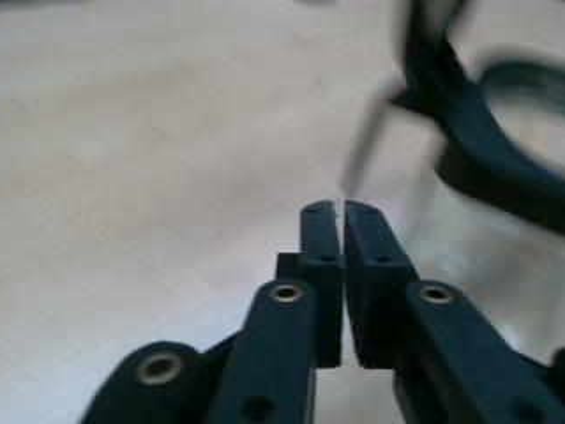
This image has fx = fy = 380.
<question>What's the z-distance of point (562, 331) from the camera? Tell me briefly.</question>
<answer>Maybe 15.2 cm.</answer>
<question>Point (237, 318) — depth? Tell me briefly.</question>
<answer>The depth is 15.5 cm.</answer>
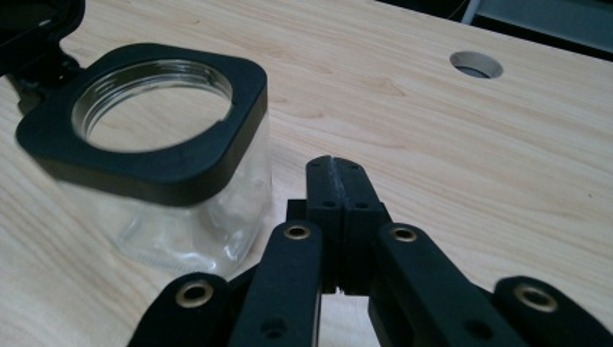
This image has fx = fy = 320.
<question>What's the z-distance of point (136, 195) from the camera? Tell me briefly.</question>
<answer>Maybe 10.0 cm.</answer>
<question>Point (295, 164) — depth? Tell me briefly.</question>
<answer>The depth is 20.9 cm.</answer>
